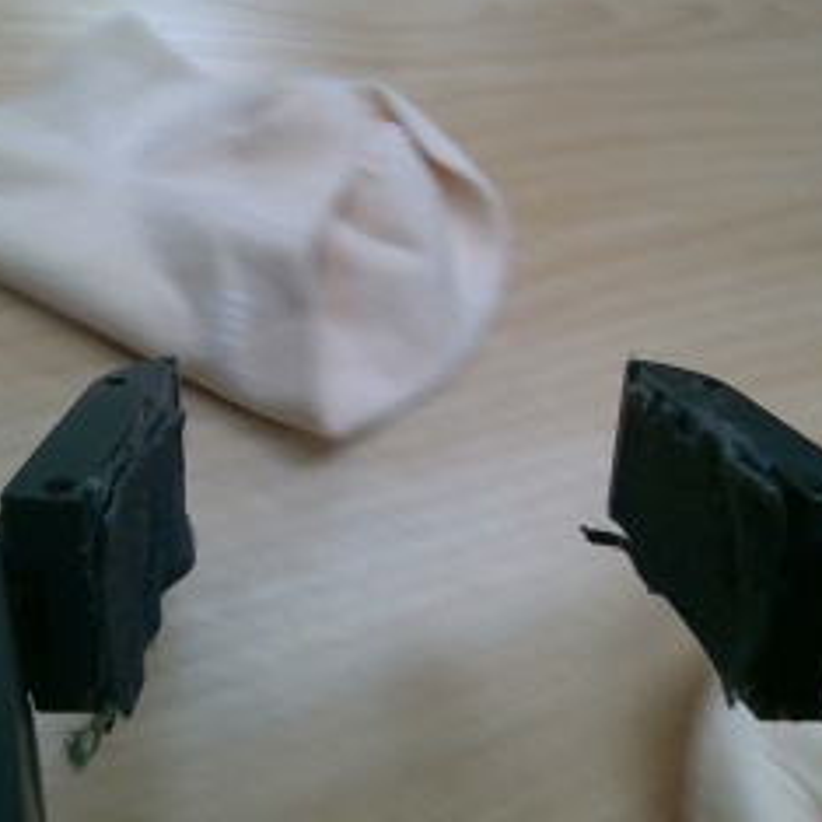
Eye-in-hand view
Query: Determine the length of the cloth located at (257, 222). [inches] Reply in plain English.
Result: Somewhere around 4.4 inches.
